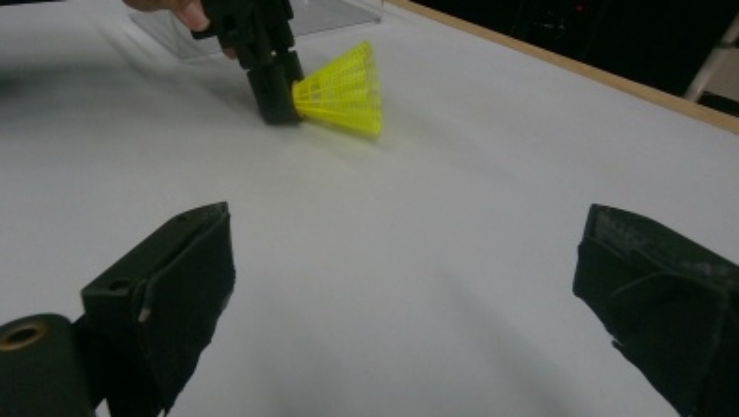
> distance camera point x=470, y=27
49.4 cm
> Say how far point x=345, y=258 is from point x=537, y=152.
17.4 cm
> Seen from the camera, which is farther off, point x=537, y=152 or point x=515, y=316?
Point x=537, y=152
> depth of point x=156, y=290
6.5 cm
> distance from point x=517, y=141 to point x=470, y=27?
25.4 cm
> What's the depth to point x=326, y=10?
49.3 cm
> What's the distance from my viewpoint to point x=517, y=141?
30.7 cm
